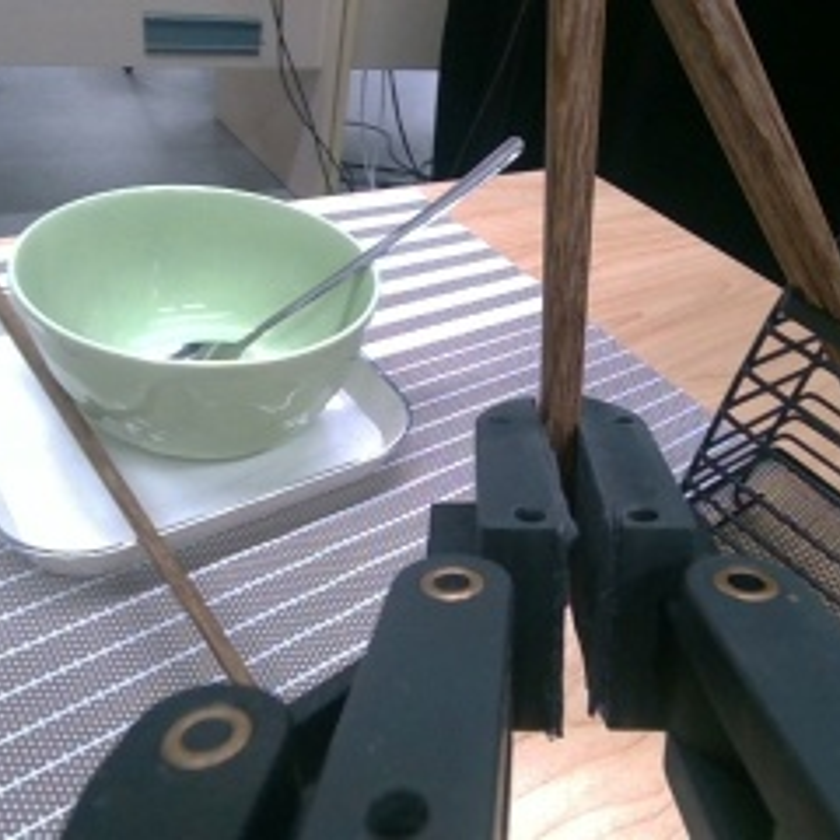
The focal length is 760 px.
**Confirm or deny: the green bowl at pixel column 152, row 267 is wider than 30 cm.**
no

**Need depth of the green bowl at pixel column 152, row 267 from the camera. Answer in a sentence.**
The distance from the camera to the green bowl at pixel column 152, row 267 is 30.5 cm.

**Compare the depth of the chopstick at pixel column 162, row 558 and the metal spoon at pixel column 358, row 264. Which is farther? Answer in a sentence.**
Ranking the chopstick at pixel column 162, row 558 and the metal spoon at pixel column 358, row 264 by depth, the farther comes out as the metal spoon.

